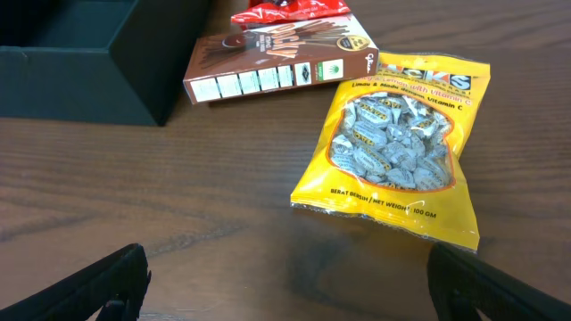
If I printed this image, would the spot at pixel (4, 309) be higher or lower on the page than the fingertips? lower
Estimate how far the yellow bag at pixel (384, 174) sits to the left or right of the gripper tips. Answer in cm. 6.2 cm to the right
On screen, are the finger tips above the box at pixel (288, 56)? no
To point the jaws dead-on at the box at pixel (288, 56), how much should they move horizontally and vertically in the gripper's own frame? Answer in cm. 0.3 cm to the right, then 5.1 cm up
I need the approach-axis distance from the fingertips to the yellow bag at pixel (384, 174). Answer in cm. roughly 8.8 cm
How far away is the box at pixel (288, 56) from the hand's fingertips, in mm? roughly 167 mm
